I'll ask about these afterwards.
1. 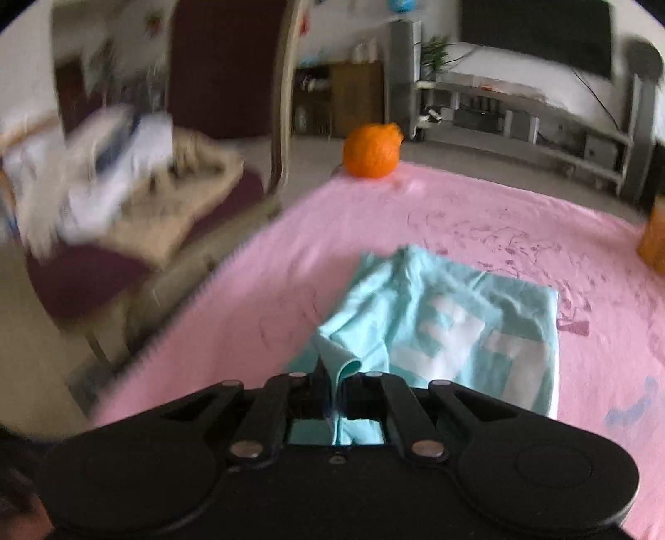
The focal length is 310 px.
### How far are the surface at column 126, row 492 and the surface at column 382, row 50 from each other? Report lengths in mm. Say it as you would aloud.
two thousand five hundred eighty-six millimetres

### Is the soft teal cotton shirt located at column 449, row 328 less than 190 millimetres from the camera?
no

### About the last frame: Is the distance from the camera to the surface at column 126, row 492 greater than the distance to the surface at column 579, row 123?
no

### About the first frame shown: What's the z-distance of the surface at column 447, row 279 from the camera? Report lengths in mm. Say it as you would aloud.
two hundred eighty-two millimetres

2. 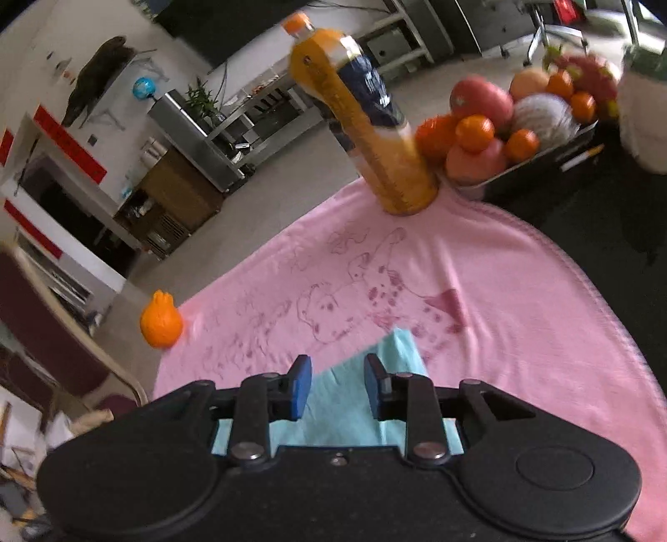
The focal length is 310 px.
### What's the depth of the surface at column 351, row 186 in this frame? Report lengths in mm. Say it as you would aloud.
five hundred nineteen millimetres

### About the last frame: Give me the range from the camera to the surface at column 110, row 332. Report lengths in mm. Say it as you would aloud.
two thousand five hundred twenty-six millimetres

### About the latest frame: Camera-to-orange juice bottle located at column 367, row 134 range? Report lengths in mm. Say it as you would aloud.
three hundred seventeen millimetres

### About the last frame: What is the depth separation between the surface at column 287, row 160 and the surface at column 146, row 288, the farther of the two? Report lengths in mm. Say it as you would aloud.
three hundred seventy-two millimetres

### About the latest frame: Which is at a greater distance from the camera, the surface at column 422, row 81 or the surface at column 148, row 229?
the surface at column 148, row 229

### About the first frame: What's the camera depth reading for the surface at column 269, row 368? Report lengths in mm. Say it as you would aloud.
two hundred twenty-seven millimetres

